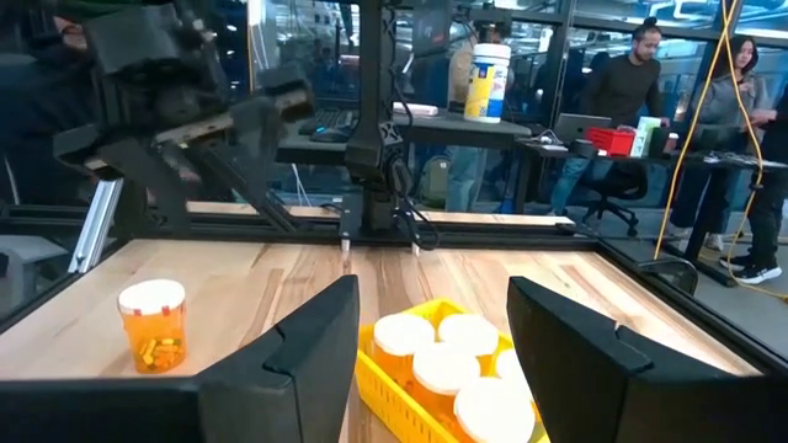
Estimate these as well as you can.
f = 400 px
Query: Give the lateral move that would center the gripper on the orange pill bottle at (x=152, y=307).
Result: It's 0.207 m to the left.
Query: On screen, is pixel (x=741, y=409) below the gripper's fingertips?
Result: Yes.
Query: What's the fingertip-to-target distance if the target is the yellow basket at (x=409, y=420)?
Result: My estimate: 0.186 m.
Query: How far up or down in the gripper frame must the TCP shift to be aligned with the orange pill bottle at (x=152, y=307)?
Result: A correction of 0.117 m down.
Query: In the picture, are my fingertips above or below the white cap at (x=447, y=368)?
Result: In the picture, the fingertips are above the white cap at (x=447, y=368).
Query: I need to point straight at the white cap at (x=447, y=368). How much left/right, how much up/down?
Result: It needs 0.020 m to the right and 0.130 m down.
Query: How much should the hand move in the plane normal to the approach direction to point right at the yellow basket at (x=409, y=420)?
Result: In the gripper's own frame, pointing the fingers straight at the yellow basket at (x=409, y=420) calls for a shift of 0.006 m to the left and 0.156 m down.
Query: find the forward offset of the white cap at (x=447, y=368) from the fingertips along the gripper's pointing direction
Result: That'd be 0.119 m.
